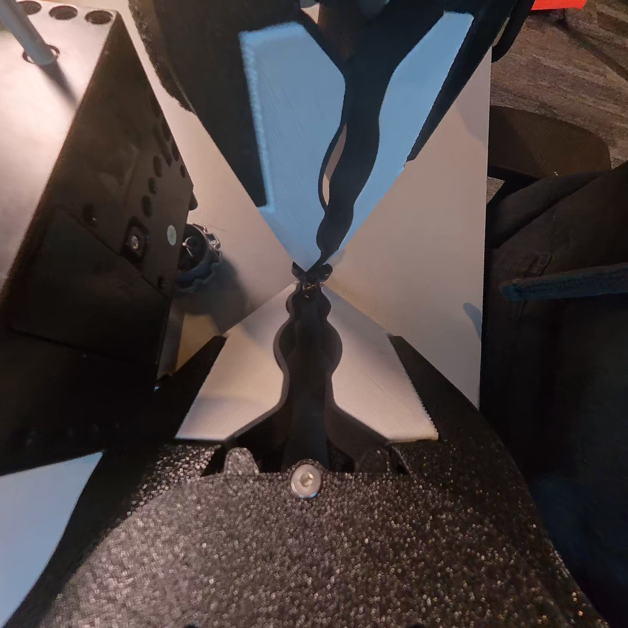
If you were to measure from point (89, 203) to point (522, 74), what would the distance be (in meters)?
2.059

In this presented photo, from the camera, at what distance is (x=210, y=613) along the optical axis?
37mm

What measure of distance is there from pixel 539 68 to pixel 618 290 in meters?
2.053

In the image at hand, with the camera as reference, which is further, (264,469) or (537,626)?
(264,469)

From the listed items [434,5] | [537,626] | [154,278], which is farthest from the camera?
[154,278]

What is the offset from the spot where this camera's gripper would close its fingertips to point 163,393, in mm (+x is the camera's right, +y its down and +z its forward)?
(-42, 37, -78)

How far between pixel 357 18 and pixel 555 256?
0.167m

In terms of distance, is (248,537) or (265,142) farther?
(265,142)

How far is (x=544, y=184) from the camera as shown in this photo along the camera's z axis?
21.9 centimetres

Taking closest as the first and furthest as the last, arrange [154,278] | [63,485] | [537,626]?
[537,626], [154,278], [63,485]

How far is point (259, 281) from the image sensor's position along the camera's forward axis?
0.502ft

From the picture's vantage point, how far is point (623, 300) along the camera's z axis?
11.3 centimetres

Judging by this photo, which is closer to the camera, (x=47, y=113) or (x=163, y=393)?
(x=47, y=113)

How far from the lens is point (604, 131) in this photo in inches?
51.96

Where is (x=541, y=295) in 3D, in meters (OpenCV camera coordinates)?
(0.118, -0.009, 0.137)

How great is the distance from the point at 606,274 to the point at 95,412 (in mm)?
190

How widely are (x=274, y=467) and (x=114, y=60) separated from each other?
15.6cm

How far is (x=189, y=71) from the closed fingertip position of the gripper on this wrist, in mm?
111

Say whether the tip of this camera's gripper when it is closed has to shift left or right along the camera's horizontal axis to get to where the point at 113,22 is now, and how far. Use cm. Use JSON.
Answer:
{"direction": "left", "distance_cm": 5.0}

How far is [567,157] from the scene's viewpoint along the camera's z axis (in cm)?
30.8

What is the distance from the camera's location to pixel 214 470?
0.059 meters

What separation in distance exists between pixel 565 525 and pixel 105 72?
0.730ft

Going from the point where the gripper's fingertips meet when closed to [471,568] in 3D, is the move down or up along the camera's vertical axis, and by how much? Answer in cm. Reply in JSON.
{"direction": "down", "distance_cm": 5.5}

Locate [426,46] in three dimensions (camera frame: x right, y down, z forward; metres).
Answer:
(0.029, -0.068, 0.067)

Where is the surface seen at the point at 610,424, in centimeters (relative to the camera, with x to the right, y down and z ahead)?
(11.9, 4.5, 10.6)

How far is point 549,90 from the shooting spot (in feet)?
4.377

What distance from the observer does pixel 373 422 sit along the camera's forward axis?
0.067 metres
